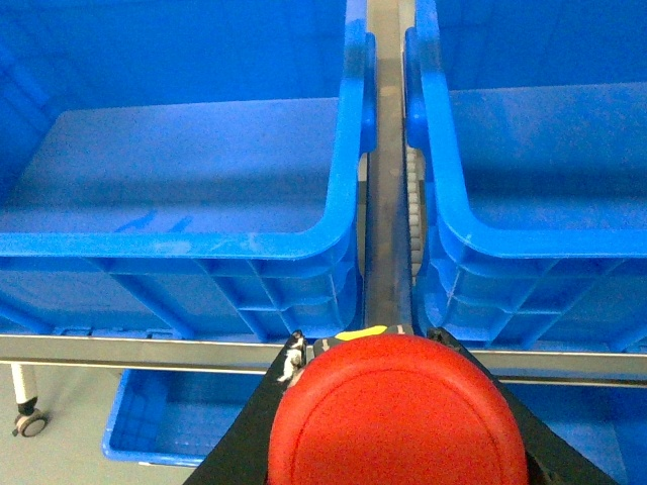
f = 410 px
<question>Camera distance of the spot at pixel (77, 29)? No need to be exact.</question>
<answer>0.43 m</answer>
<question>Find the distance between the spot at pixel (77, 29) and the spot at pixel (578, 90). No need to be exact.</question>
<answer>0.55 m</answer>
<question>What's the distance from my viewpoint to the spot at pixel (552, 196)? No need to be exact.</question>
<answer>0.39 m</answer>
